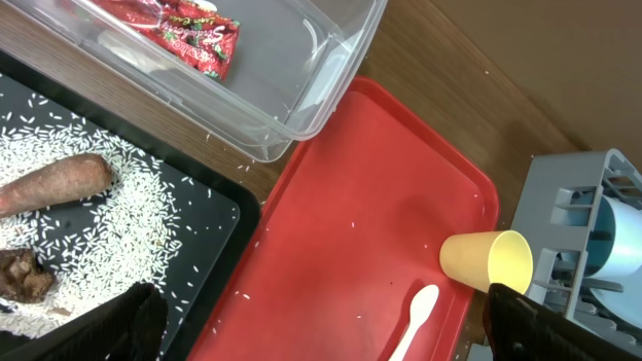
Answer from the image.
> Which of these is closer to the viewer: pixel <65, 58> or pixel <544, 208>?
Pixel <65, 58>.
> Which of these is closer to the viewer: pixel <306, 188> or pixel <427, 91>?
Pixel <306, 188>.
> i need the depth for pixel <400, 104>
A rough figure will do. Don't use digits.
Forty-one centimetres.
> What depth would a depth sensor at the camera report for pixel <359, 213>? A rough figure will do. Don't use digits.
Thirty-nine centimetres.
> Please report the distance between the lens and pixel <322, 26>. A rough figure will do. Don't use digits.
Thirty-nine centimetres.
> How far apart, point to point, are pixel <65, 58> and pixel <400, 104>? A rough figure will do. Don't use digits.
Thirty-four centimetres.
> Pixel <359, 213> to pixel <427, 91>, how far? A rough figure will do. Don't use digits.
Twenty centimetres.
